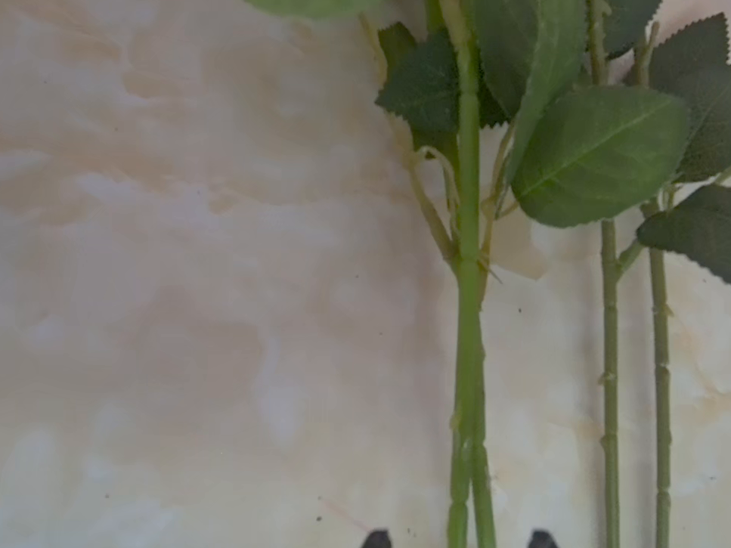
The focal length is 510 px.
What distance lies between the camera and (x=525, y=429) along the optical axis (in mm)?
150

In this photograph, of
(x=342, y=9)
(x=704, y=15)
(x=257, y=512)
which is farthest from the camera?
(x=704, y=15)

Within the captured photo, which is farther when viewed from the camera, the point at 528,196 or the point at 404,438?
the point at 404,438

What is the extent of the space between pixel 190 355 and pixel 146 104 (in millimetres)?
66

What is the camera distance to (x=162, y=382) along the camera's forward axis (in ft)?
0.48

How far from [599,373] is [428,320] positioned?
58 mm

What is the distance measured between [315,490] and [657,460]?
0.10 metres

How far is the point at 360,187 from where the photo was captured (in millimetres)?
154

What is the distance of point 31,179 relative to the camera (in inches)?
5.87

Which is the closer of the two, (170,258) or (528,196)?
(528,196)

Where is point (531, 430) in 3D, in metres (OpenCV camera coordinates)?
(0.051, 0.045, 0.150)

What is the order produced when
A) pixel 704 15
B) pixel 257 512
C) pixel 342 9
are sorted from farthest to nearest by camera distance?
pixel 704 15 → pixel 257 512 → pixel 342 9

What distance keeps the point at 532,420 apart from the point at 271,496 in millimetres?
77

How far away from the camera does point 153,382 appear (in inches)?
5.73

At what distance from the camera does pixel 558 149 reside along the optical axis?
0.394 ft

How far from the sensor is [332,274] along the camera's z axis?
0.15 metres

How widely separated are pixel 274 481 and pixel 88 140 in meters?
0.10

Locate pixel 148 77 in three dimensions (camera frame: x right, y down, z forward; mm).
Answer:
(-58, -51, 154)

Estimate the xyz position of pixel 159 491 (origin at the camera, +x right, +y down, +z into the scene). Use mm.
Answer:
(-51, 52, 143)

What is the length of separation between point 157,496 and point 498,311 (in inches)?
4.05

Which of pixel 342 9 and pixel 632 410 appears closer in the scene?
pixel 342 9

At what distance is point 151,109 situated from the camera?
0.15 metres

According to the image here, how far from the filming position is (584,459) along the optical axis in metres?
0.15
